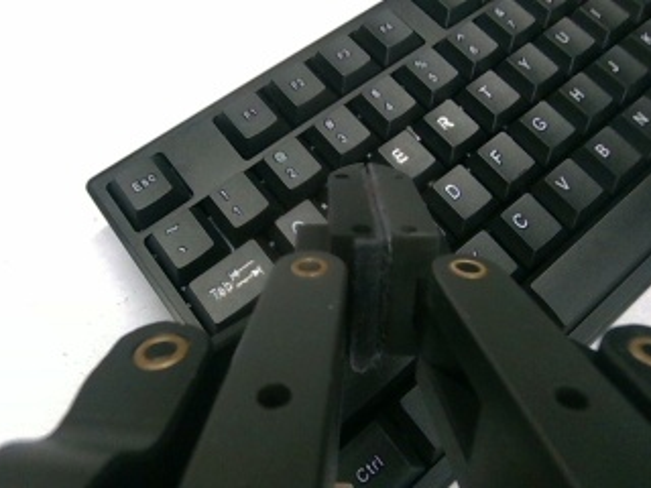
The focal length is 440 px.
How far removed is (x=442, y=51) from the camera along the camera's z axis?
0.149 meters

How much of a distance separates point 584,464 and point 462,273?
0.118 ft

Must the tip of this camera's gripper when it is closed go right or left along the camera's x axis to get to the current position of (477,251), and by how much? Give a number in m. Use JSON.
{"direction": "right", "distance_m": 0.035}

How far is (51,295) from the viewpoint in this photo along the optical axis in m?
0.136

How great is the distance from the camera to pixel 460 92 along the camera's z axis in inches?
5.58

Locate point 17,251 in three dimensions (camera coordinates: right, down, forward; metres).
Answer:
(-0.098, 0.002, 0.141)

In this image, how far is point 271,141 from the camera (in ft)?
0.448

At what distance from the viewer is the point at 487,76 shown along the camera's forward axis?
0.141 meters

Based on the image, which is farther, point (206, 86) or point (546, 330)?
point (206, 86)

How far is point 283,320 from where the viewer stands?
0.214 feet

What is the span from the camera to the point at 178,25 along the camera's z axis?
0.176 meters

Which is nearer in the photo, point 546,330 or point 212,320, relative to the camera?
point 546,330

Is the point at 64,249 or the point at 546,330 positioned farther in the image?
the point at 64,249

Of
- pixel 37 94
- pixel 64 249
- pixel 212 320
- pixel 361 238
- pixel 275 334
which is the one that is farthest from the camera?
pixel 37 94

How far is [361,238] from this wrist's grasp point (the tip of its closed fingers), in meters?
0.023

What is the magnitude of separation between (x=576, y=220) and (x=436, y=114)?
5.2 centimetres

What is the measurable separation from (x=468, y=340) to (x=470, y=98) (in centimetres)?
10.1

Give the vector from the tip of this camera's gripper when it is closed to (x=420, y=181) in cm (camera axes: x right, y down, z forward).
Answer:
(2.1, -1.4, 2.3)

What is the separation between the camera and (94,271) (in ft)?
0.456

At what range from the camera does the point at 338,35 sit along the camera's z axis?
15.1 centimetres

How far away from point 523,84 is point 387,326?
10.1 centimetres

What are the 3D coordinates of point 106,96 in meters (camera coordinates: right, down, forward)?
(-0.080, -0.054, 0.163)

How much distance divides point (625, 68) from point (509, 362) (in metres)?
0.137

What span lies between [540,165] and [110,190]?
129 millimetres

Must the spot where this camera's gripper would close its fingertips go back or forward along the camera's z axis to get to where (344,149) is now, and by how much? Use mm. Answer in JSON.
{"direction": "forward", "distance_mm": 24}

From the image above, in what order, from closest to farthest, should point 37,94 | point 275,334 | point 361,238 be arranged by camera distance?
point 275,334 → point 361,238 → point 37,94

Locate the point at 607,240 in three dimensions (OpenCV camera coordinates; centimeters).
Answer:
(8.1, -0.1, 12.4)
